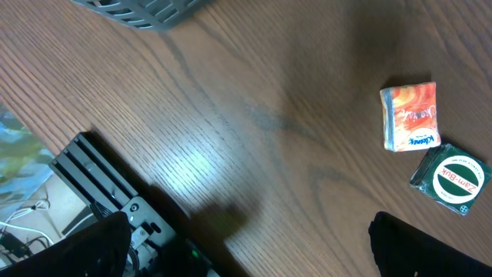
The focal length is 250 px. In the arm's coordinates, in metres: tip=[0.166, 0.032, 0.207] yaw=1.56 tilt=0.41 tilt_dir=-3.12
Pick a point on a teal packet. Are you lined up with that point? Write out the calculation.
Teal packet: pixel (451, 176)
Going straight down, the gripper lands at: (249, 157)
Error right in the image ≈ 0.232 m
Error up in the image ≈ -0.016 m
Image right, in the arm's axes = (cos(yaw), sin(yaw)) = (cos(1.56), sin(1.56)) = (0.011, 1.000)
Image up, in the arm's axes = (-sin(yaw), cos(yaw)) = (-1.000, 0.011)
Move = error right * image right + error up * image up = 0.232 * (0.011, 1.000) + (-0.016) * (-1.000, 0.011) = (0.019, 0.232) m
Target = tip + move = (0.166, 0.032) + (0.019, 0.232) = (0.185, 0.264) m
Length of the move = sqrt(0.019^2 + 0.232^2) = 0.233 m
Lined up (within 0.02 m)? 0.233 >= 0.02, so no
